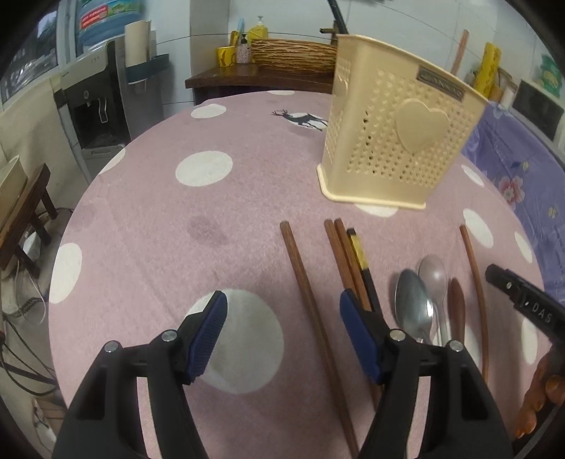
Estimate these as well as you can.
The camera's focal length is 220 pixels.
### Does point <202, 117> fall at a range of less than 21 inches from the camera? Write 1 for yes and 0 for no.
1

### Tell me if point <284, 227> is beyond 15 inches from the camera. Write 1 for yes and 0 for no.
0

### What's the distance to point <306, 255> from the camera position? Tell me briefly.
From where the picture was taken, point <306, 255> is about 7 inches away.

### What distance is there between point <326, 89> and point <284, 227>? Tell me briefly.
From point <326, 89> to point <284, 227> it is 25 inches.

### Which is nearer to the camera, would you say: point <326, 89> or point <447, 215>? Tell me briefly.
Between point <326, 89> and point <447, 215>, the one closer to the camera is point <447, 215>.

### Judging by depth only, is point <404, 381> nearer to the viewer than point <344, 264>? Write 1 for yes and 0 for no.
1

### Give the 3D distance separating point <344, 264> and point <202, 117>. Tell me briefly.
The direct distance between point <344, 264> and point <202, 117> works out to 14 inches.

